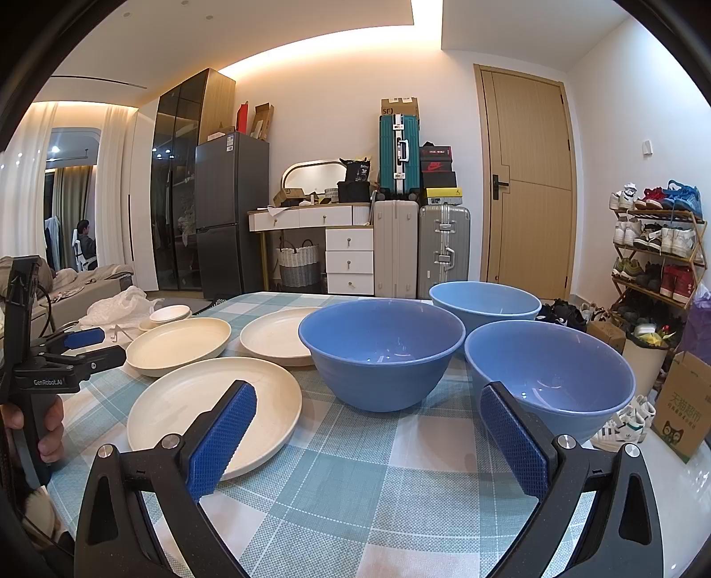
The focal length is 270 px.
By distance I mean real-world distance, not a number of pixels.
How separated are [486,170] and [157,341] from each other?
2630 mm

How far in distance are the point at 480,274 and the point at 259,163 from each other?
7.856 feet

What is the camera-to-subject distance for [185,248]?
243.2cm

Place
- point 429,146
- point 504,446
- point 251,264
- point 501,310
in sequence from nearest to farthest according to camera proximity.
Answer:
1. point 504,446
2. point 501,310
3. point 429,146
4. point 251,264

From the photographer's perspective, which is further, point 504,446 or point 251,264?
point 251,264

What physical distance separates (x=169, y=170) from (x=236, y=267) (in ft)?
5.309

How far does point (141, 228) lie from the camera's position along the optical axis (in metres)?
2.384

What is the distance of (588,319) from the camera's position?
1572mm

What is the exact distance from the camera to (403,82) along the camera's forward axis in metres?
1.917

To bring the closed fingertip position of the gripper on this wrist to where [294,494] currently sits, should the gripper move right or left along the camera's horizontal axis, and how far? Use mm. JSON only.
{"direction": "left", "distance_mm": 64}

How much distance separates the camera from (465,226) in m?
1.835

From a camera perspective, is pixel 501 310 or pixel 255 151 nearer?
pixel 501 310

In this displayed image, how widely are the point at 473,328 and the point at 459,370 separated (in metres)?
0.072

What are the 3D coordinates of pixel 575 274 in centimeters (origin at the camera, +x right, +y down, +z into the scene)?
(215.8, -35.4, 222.8)

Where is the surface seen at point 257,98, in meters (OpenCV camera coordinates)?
(-1.216, -2.303, 2.155)

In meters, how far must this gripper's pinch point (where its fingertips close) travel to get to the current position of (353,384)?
0.121

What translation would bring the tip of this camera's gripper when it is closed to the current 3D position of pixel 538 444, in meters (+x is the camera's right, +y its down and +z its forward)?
(0.050, 0.005, -0.066)

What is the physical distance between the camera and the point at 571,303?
2.234 meters

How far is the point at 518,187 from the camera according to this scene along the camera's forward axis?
82.97 inches

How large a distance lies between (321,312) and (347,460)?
18.8cm

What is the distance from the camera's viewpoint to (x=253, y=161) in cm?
215.7

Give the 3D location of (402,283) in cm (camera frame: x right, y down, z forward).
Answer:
(26.3, -18.9, 208.2)

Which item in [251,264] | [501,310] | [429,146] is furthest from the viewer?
[251,264]

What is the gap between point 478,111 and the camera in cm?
190.9

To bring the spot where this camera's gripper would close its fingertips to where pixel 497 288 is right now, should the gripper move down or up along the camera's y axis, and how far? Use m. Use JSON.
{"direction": "up", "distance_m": 0.073}

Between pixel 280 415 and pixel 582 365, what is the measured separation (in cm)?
35.3

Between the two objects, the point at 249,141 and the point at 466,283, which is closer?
the point at 466,283
